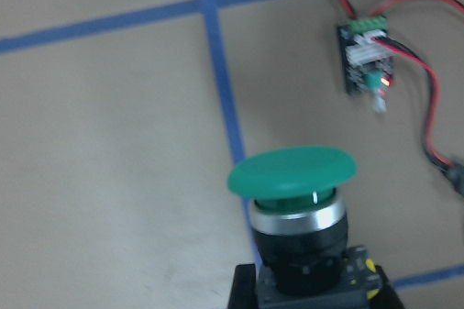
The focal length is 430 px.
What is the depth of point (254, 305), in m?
0.131
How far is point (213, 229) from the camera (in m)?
0.314
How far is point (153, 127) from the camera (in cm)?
29.6
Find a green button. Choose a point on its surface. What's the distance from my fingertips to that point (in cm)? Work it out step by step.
Where the fingertips would meet: at (307, 289), depth ≈ 16.0 cm
Green button: at (297, 171), depth ≈ 12.0 cm
Forward = object depth - fingertip depth = 12.0 - 16.0 = -4.0 cm
Right of the fingertips ≈ -0.6 cm
Down from the fingertips ≈ -4.8 cm
Total distance = sqrt(forward^2 + right^2 + down^2) = sqrt((-4.0)^2 + (-0.6)^2 + (-4.8)^2) = 6.3 cm
